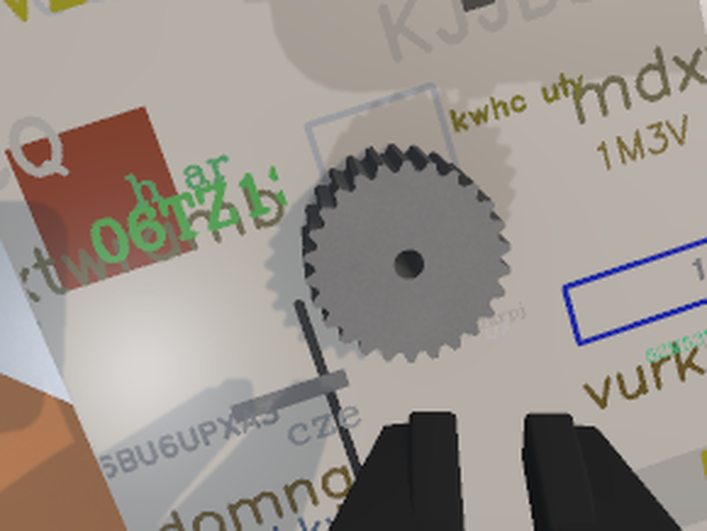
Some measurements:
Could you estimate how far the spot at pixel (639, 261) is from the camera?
19.5 centimetres

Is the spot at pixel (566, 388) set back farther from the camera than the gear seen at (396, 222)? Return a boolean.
true

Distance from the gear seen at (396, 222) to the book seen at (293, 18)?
4.3 centimetres

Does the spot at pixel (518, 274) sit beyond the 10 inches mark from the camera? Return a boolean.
false

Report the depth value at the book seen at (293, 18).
17.8 centimetres

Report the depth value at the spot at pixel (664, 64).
18.6 centimetres

